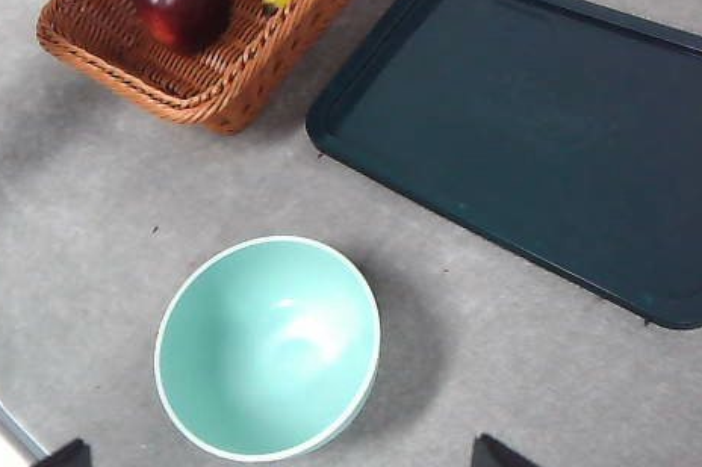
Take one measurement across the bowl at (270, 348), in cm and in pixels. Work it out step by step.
True span ≈ 12.4 cm
Opposite edges: (155, 349), (378, 349)
Apparent span = 378 − 155 = 223 px
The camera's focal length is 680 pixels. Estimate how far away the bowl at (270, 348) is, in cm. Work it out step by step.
Depth = focal length × true span ÷ apparent span = 680 × 12.4 ÷ 223 = 37.8 cm
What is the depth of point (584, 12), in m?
0.416
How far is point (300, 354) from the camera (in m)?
0.392
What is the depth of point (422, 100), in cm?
43.2
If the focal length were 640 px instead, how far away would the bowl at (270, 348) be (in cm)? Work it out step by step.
Depth = focal length × true span ÷ apparent span = 640 × 12.4 ÷ 223 = 35.6 cm
